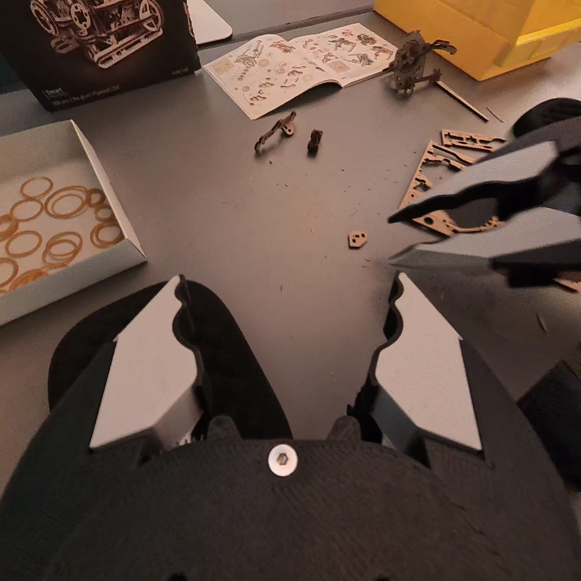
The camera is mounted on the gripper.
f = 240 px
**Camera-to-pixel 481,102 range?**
Depth: 35.0 centimeters.

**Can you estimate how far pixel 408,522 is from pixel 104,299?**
roughly 23.9 centimeters

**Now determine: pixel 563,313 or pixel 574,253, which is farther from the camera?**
That would be pixel 563,313.

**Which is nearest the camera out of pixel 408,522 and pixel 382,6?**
Pixel 408,522.

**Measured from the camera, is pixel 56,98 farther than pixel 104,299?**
Yes.

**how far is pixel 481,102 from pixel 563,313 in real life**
About 32.1 centimeters.

